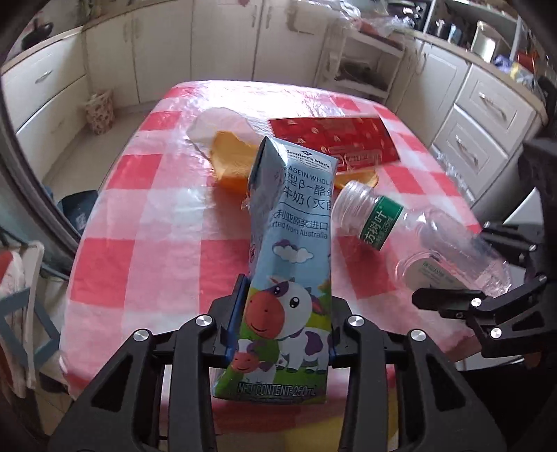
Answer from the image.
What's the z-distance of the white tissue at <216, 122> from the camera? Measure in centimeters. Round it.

23cm

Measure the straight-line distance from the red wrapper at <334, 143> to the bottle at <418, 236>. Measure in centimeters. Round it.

13cm

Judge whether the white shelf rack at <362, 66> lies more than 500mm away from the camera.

Yes

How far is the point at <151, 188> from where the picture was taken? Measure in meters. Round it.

0.17m

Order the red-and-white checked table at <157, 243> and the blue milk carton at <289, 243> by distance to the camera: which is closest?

The blue milk carton

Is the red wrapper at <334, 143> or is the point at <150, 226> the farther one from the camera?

The red wrapper at <334, 143>

